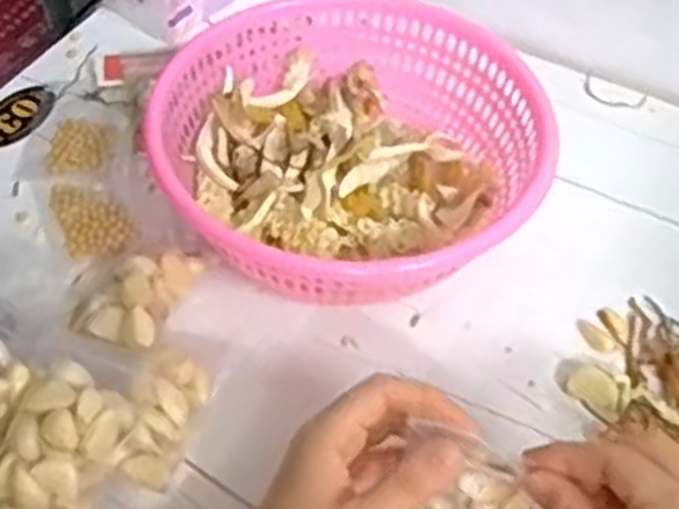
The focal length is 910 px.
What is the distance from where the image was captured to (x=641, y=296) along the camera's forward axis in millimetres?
616

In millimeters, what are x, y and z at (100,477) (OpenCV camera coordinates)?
(-127, 116, 474)

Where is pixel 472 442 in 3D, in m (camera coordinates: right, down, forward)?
(0.058, 0.086, 0.452)

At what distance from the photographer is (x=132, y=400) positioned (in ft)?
1.64

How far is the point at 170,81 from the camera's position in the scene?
597 mm

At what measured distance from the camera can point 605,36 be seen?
71.8cm

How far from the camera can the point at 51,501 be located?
0.45m

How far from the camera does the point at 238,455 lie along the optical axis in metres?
0.54

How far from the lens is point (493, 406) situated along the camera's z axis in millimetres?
569

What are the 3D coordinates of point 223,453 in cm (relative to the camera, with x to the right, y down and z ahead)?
(-7.0, 11.4, 53.4)

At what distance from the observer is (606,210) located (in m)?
0.65

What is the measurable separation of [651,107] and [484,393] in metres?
0.29

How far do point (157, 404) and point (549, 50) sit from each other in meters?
0.43

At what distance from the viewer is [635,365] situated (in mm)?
586
